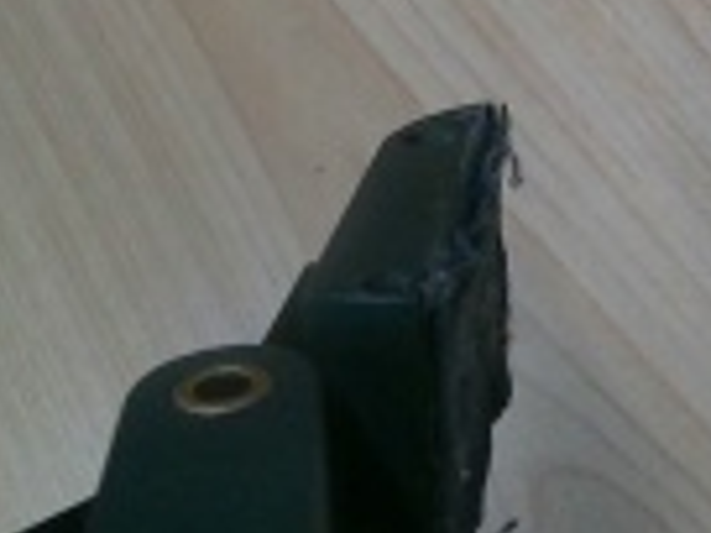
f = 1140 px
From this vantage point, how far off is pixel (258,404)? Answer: The camera is 2.9 inches from pixel (258,404).
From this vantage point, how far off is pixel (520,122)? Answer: The camera is 5.8 inches from pixel (520,122).
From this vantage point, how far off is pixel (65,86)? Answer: The camera is 7.3 inches from pixel (65,86).
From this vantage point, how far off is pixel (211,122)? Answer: The camera is 6.8 inches from pixel (211,122).
